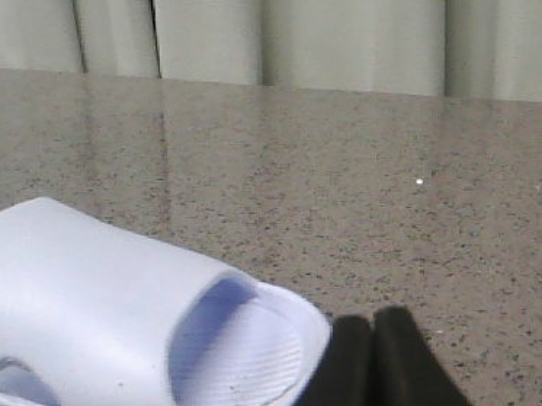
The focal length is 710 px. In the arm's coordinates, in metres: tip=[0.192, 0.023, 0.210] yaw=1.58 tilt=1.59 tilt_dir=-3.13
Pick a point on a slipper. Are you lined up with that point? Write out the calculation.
Slipper: at (95, 347)
Spot straight below the gripper: below the image
Offset right in the image ~ -0.081 m
Offset up in the image ~ 0.080 m
Image right, in the arm's axes = (cos(yaw), sin(yaw)) = (cos(1.58), sin(1.58)) = (-0.009, 1.000)
Image up, in the arm's axes = (-sin(yaw), cos(yaw)) = (-1.000, -0.009)
Move = offset right * image right + offset up * image up = -0.081 * (-0.009, 1.000) + 0.080 * (-1.000, -0.009) = (-0.079, -0.082) m
Goal = tip + move = (0.192, 0.023) + (-0.079, -0.082) = (0.113, -0.059) m
Length of the move = sqrt((-0.079)**2 + (-0.082)**2) = 0.114 m
Lined up (within 0.02 m)? 0.114 >= 0.02, so no
